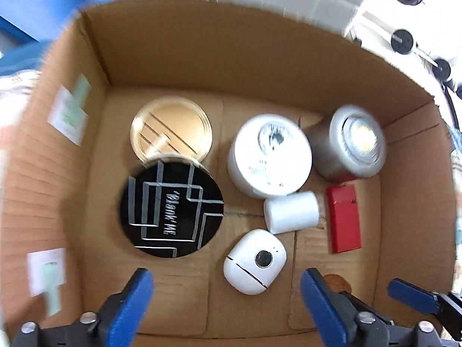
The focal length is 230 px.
Question: Going to the white round jar seen at column 269, row 156 after the silver puck light seen at column 348, row 143, would the gripper head right or left?
a: left
b: right
Answer: a

Question: If the image is turned a quarter turn clockwise, does the white round jar seen at column 269, row 156 end up lower or higher than the gold lid seen at column 172, row 131?
a: lower
b: higher
Answer: a

Question: If a detector's box for the gold lid seen at column 172, row 131 landed squarely on the small white cylinder seen at column 292, row 212, is the box displaced to the left or right of where it belongs?
a: right
b: left
Answer: a

